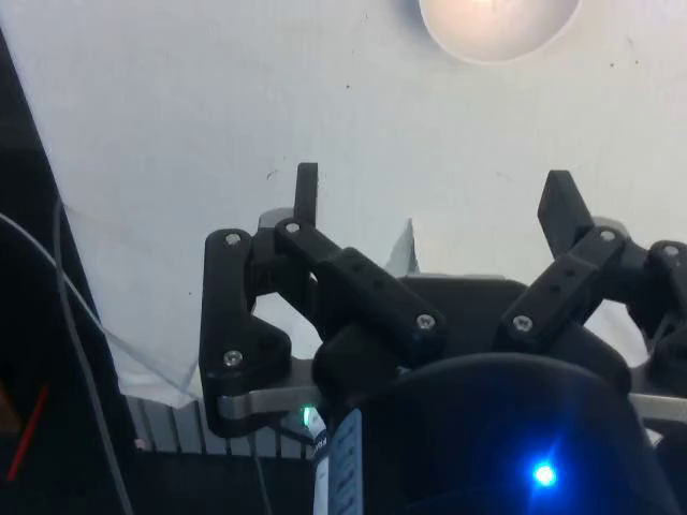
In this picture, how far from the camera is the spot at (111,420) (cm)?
About 101 centimeters
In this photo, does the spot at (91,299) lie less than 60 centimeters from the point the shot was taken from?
No
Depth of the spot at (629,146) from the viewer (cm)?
About 62 centimeters
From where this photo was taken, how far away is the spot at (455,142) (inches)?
About 25 inches
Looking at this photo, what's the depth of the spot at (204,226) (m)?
About 0.72 meters
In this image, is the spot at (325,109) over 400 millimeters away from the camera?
Yes
